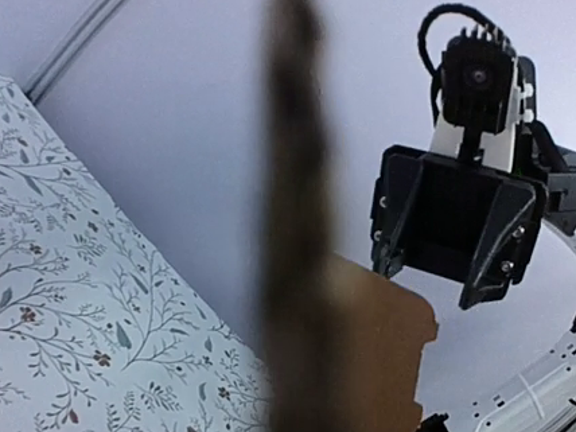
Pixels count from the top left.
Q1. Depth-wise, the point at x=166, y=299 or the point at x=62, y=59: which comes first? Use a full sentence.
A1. Between the point at x=166, y=299 and the point at x=62, y=59, the one that comes first in depth is the point at x=166, y=299.

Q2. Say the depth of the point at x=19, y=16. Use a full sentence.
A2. The camera sees the point at x=19, y=16 at a depth of 21.2 inches.

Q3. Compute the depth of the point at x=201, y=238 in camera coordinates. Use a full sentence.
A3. Relative to the camera, the point at x=201, y=238 sits at a depth of 26.6 inches.

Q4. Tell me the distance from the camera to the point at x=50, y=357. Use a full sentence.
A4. The camera is separated from the point at x=50, y=357 by 12.2 inches.

